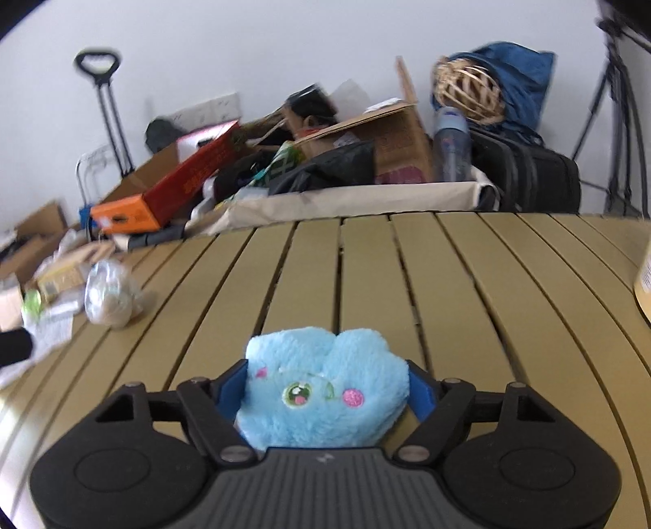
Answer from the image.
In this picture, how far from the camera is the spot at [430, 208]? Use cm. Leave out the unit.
39.0

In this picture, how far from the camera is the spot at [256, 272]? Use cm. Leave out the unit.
30.5

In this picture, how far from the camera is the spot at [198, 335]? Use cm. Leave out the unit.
23.4

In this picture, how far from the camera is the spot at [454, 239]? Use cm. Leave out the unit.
30.2

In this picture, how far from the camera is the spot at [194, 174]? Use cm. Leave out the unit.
51.5

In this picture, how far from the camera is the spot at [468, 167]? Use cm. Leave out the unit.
44.1

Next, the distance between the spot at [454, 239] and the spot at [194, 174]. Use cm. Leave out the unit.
47.9

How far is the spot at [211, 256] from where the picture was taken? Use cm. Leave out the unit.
35.5

